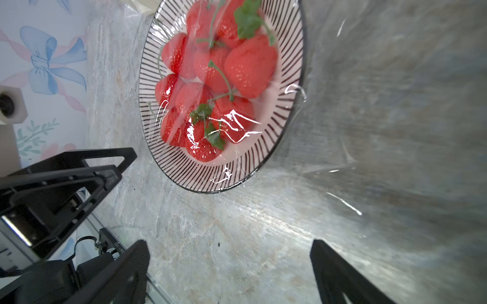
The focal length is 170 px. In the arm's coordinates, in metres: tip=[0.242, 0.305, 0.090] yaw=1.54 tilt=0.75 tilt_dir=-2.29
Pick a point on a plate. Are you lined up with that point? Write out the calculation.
Plate: at (217, 175)
Going straight down, the gripper lands at: (283, 209)
Error right in the picture ≈ -0.055 m
Error up in the picture ≈ 0.027 m
Picture right, in the arm's axes = (cos(yaw), sin(yaw)) = (cos(1.54), sin(1.54)) = (0.031, 1.000)
Picture up, in the arm's axes = (-sin(yaw), cos(yaw)) = (-1.000, 0.031)
Move = error right * picture right + error up * picture up = -0.055 * (0.031, 1.000) + 0.027 * (-1.000, 0.031) = (-0.029, -0.054) m
Target = tip + move = (0.242, 0.305) + (-0.029, -0.054) = (0.213, 0.251) m
Distance to move = sqrt((-0.029)^2 + (-0.054)^2) = 0.061 m
Lined up (within 0.02 m)? 0.061 >= 0.02, so no
